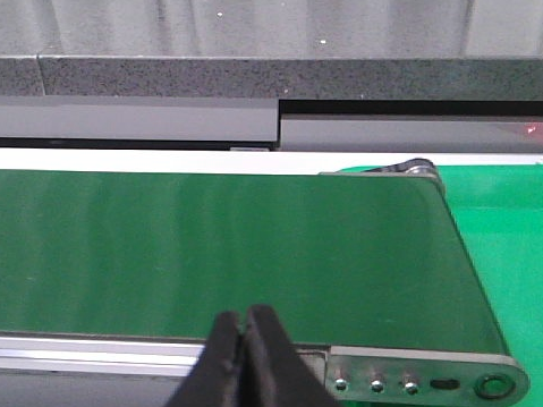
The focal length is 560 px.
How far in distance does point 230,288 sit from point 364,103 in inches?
12.45

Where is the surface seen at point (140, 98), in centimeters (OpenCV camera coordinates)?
(-12.6, -10.1, 52.9)

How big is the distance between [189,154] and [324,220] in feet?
0.860

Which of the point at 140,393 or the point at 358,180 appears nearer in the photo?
the point at 140,393

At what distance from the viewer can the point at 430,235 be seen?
12.32 inches

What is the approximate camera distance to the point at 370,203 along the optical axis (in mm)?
341

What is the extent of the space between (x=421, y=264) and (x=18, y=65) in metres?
0.411

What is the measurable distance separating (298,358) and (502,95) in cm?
48.0

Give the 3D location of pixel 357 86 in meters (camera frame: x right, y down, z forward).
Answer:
(0.078, -0.106, 0.510)

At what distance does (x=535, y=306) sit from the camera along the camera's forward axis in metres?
0.363

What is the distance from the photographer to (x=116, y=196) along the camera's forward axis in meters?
0.345

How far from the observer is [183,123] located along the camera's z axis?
1.812 feet

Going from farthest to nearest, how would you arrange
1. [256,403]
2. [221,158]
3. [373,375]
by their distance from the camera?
[221,158]
[373,375]
[256,403]

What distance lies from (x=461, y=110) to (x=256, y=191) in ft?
0.904

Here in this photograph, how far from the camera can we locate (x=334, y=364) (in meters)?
0.240

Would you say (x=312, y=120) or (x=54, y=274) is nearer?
(x=54, y=274)

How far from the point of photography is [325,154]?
1.811 feet

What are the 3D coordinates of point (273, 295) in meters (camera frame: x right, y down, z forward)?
(0.001, 0.044, 0.270)

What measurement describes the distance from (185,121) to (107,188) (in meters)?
0.212

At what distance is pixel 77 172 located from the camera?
369mm

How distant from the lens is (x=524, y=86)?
50.5cm

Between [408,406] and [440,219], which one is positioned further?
[440,219]

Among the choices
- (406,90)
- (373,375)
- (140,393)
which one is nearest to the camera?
(373,375)
